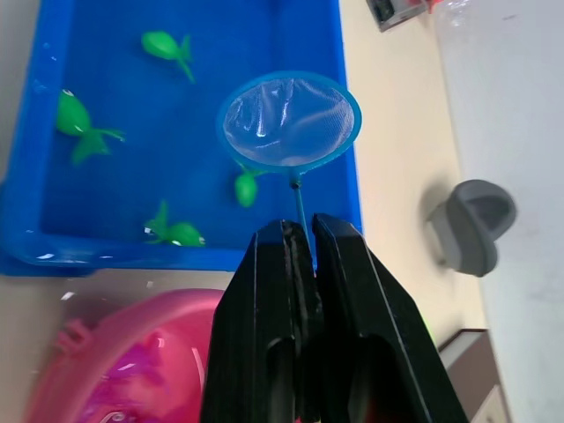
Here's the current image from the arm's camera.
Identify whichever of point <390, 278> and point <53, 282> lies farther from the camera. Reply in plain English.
Point <53, 282>, by depth.
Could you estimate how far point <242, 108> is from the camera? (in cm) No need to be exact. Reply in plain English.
Somewhere near 19 cm.
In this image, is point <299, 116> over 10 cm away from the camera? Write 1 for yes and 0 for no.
1
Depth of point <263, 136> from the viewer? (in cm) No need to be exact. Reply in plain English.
I'd say 18 cm.
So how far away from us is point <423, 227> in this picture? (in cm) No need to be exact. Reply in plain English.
About 46 cm from the camera.
